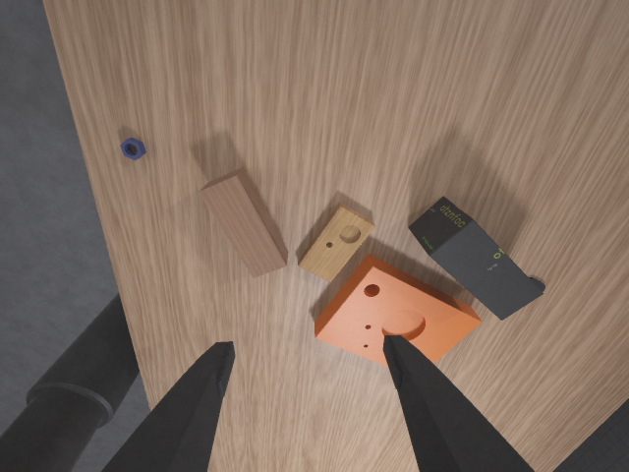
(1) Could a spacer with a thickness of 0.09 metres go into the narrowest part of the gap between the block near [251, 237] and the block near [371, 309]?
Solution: No
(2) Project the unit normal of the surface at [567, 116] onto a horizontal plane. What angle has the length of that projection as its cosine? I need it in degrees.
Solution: 90
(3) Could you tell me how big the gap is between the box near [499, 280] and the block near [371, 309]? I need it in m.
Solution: 0.02
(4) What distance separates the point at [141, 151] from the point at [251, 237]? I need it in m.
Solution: 0.10
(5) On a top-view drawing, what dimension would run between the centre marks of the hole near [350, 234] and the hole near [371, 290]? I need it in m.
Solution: 0.05
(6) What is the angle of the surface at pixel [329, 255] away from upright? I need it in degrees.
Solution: 90
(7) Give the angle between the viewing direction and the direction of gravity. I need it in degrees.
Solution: 28
